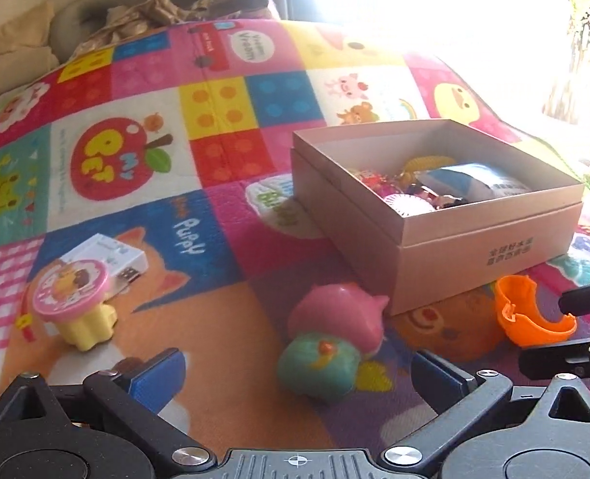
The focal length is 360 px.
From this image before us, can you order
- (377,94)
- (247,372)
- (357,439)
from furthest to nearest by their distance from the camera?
(377,94), (247,372), (357,439)

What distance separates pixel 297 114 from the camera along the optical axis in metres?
0.511

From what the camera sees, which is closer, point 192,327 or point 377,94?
point 192,327

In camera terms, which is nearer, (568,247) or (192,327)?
(192,327)

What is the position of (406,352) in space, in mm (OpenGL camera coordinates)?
(64, -64, -192)

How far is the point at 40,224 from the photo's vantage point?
0.361 metres

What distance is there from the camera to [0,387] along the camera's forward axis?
0.552 feet

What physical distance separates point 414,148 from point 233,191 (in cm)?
21.0

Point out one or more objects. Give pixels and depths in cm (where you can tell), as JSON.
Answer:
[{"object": "white adapter", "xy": [109, 254]}, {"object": "pink-lidded yellow cup", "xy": [76, 302], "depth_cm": 17.8}]

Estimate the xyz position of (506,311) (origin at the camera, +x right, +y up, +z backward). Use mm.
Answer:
(121, -39, -177)

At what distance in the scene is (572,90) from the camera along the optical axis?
1.227m

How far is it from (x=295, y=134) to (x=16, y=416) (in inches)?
12.39

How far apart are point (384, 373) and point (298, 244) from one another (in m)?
0.140

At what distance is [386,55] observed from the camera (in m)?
0.588

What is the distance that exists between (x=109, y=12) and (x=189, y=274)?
3.879 ft

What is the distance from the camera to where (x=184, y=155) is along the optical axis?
1.476ft

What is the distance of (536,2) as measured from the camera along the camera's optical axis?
1302 mm

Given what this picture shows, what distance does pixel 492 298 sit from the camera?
224mm
